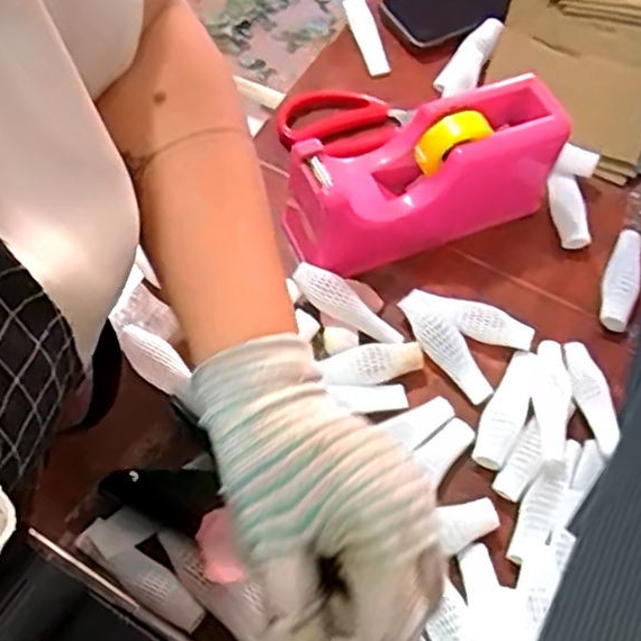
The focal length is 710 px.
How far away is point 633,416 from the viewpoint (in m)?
0.609

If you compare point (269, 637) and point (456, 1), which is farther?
point (456, 1)

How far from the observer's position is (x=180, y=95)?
319mm

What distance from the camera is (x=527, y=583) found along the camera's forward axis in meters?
0.422

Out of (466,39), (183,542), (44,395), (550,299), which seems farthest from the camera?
(466,39)

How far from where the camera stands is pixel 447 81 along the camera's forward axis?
617mm

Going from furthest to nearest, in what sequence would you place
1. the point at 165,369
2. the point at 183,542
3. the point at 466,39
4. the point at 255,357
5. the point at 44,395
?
the point at 466,39 → the point at 165,369 → the point at 183,542 → the point at 255,357 → the point at 44,395

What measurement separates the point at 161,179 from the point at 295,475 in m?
0.146

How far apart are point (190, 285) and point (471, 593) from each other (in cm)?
25.7

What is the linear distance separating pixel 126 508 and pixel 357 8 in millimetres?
487

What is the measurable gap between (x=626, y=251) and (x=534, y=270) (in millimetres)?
70

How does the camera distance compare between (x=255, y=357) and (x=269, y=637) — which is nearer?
(x=269, y=637)

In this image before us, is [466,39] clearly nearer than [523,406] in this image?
No

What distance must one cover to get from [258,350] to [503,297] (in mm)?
316

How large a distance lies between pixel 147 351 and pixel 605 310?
32.7 centimetres

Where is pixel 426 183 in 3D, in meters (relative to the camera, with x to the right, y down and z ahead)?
(0.076, -0.097, 0.508)

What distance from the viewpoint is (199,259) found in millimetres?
321

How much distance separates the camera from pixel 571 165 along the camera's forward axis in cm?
58.7

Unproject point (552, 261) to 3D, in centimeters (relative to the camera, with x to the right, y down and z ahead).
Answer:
(18.0, -4.6, 55.6)

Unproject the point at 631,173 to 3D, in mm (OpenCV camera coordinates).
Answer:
(255, -120, 587)

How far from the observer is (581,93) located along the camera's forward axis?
60.5 centimetres

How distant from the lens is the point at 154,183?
317 millimetres

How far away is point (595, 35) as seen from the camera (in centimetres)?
60.9
